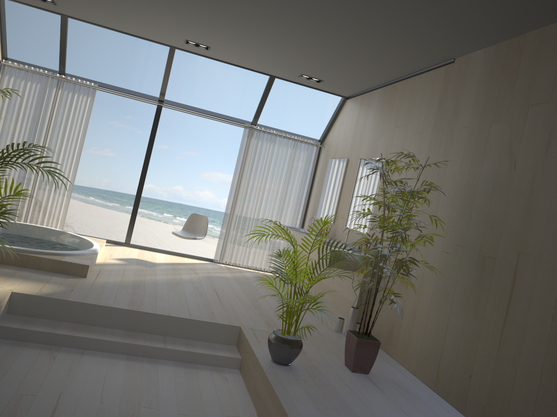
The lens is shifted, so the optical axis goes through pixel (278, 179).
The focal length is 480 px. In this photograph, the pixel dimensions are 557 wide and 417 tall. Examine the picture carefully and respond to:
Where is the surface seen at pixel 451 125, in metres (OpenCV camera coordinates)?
(1.51, -0.48, 4.20)

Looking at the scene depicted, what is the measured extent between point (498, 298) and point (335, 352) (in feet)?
4.77

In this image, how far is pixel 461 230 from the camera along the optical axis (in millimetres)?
3750

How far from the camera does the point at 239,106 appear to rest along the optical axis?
682 inches

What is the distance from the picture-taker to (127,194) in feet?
54.3

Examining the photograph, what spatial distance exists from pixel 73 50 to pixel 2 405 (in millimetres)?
14818

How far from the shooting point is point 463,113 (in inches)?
160

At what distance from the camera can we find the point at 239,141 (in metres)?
17.3

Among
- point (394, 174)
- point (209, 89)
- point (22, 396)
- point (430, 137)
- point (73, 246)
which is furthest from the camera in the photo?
point (209, 89)

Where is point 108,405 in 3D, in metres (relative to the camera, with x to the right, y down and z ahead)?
(-1.01, 1.35, 2.87)

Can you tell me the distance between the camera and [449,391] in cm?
347

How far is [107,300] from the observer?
404 centimetres

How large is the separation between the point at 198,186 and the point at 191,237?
11.0m

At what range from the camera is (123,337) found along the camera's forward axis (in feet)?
12.3

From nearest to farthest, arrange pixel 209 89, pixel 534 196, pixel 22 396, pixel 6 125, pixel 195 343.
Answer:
pixel 22 396, pixel 534 196, pixel 195 343, pixel 6 125, pixel 209 89

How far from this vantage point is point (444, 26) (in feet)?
12.3

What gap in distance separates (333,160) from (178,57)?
1174 cm

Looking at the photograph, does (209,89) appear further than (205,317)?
Yes

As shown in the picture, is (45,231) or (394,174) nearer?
(394,174)

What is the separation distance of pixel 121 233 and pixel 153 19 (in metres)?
12.5

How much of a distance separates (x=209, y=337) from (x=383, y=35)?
119 inches

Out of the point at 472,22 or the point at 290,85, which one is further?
the point at 290,85

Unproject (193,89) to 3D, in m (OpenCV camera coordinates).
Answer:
(-3.02, -3.19, 17.07)
